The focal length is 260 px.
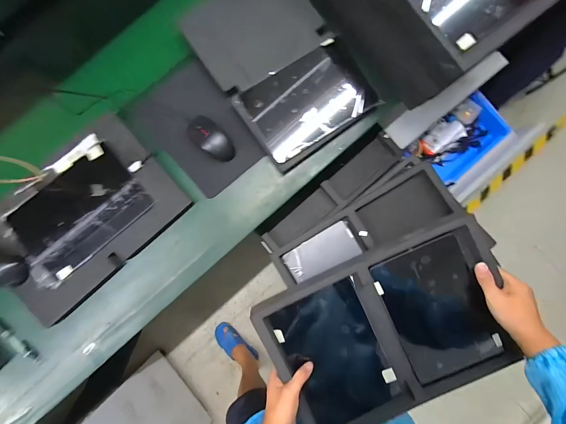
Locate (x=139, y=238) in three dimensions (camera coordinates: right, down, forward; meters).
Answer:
(-0.294, 0.054, 0.535)

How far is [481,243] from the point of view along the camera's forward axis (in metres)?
0.467

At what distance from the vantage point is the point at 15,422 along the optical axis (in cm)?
53.2

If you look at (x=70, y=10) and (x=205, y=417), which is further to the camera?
(x=205, y=417)

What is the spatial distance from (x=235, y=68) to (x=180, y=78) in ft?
0.413

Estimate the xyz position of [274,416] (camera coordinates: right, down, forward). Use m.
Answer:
(-0.013, 0.335, 0.428)

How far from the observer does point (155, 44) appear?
0.641 m

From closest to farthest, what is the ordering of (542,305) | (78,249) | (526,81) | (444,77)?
1. (444,77)
2. (78,249)
3. (526,81)
4. (542,305)

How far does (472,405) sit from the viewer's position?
3.965 ft

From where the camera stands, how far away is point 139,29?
626 millimetres

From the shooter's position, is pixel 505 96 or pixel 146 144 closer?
pixel 146 144

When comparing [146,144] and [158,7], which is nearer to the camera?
[146,144]

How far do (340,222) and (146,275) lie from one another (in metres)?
0.445

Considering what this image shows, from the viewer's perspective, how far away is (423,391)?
1.602 ft

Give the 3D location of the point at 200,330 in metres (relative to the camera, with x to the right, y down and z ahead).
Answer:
(-0.380, 0.548, 1.212)

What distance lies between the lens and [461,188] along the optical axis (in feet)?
2.491

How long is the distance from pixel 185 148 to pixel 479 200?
1304 mm

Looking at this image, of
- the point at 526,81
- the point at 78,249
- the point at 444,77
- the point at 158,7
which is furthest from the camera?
the point at 526,81

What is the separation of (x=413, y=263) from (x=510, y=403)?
120.1cm

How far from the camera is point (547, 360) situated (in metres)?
0.379

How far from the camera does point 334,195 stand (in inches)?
27.10

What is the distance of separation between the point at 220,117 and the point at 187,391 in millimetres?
1172

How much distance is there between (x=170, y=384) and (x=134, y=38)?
1.229 meters
